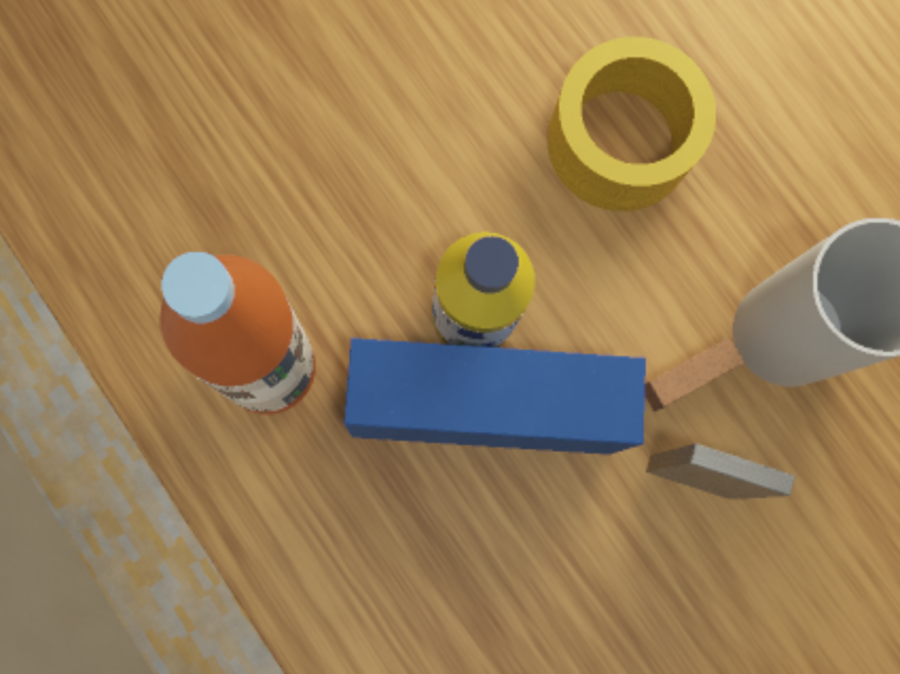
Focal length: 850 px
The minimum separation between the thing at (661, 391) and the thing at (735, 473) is 3.0cm.
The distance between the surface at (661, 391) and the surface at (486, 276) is 16.7cm.
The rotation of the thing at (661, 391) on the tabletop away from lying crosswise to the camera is 29°.
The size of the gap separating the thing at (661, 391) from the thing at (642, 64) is 10.9cm.
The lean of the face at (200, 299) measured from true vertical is 90°.
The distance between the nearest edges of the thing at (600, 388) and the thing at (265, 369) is 2.9cm.
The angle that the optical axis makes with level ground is 77°.
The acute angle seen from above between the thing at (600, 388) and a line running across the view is 3°.
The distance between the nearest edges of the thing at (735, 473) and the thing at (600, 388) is 2.7cm.
